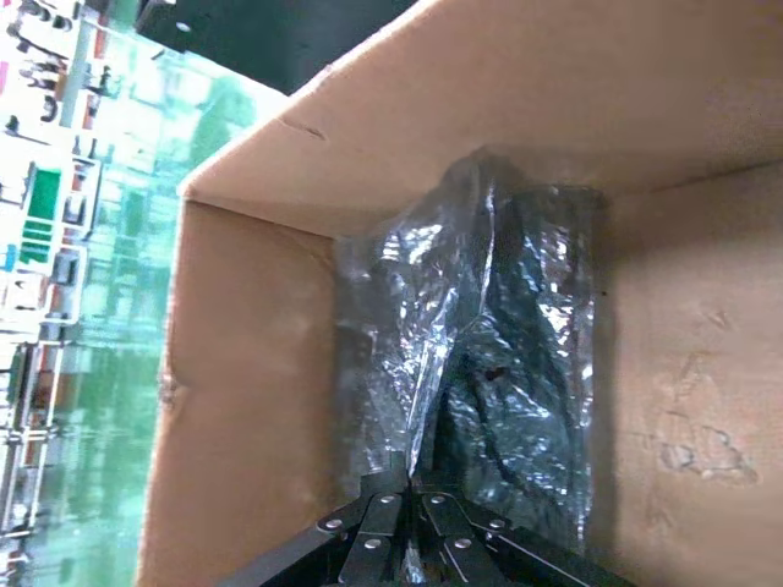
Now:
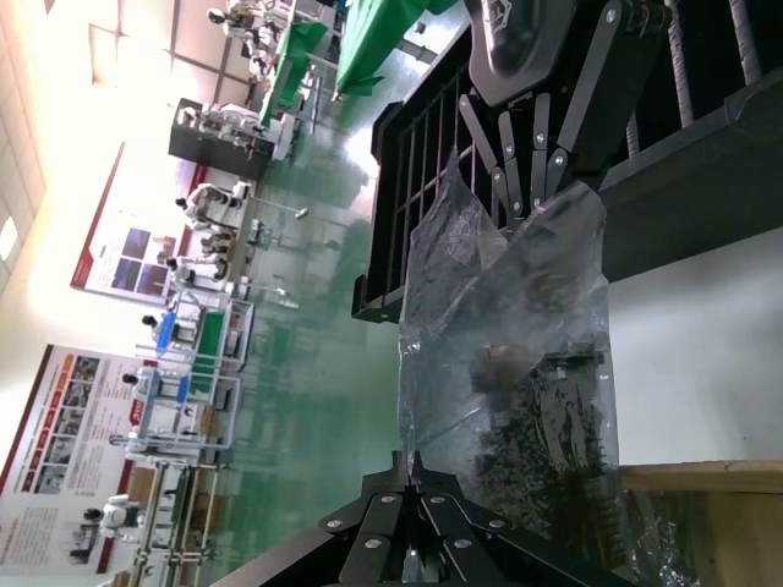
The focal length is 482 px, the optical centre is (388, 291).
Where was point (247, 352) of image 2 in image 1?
[94, 219]
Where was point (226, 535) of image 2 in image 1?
[76, 412]
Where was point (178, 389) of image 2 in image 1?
[5, 258]
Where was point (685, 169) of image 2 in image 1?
out of view
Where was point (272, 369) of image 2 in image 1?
[125, 240]
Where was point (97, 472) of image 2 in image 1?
out of view
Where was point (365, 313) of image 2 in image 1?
[153, 21]
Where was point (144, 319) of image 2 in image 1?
out of view
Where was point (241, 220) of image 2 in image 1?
[73, 49]
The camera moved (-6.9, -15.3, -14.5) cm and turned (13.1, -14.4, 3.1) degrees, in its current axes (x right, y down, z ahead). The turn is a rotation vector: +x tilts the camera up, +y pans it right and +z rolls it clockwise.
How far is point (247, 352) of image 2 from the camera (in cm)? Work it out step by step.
Same point in image 1: (94, 219)
Lens distortion: small
Without the rotation = (94, 219) rotated by (-13.1, 14.4, -3.1) degrees = (242, 343)
Disparity in y = 343 − 352 = -9 px, too small to triangulate
Depth ≈ 671.3 cm
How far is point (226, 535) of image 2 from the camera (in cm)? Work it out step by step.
Same point in image 1: (76, 412)
Lens distortion: small
Without the rotation = (76, 412) rotated by (-13.1, 14.4, -3.1) degrees = (218, 529)
Disparity in x = 218 − 226 = -8 px, too small to triangulate
Depth ≈ 531.7 cm
